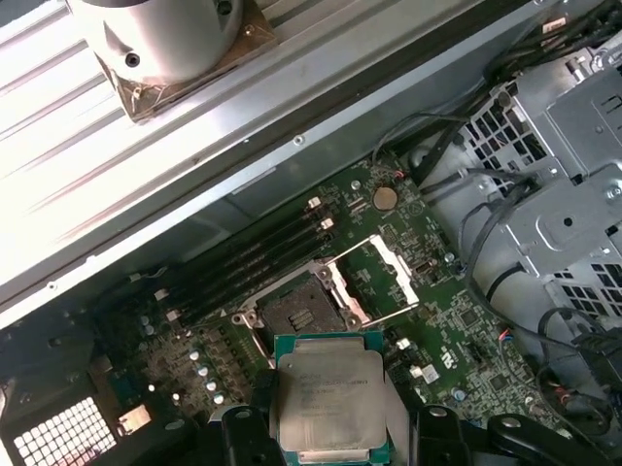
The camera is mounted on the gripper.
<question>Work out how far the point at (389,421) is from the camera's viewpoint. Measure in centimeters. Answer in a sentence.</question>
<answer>The point at (389,421) is at a depth of 15 cm.</answer>
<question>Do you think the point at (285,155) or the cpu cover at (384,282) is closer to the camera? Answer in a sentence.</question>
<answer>When the point at (285,155) and the cpu cover at (384,282) are compared by distance to the camera, the closer is the point at (285,155).</answer>
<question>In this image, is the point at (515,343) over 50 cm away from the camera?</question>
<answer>No.</answer>
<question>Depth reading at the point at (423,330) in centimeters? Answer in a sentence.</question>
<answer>The range from the camera to the point at (423,330) is 32 cm.</answer>
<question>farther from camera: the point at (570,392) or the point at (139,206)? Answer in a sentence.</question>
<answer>Seen from the camera, of the point at (570,392) and the point at (139,206) the further one is the point at (570,392).</answer>
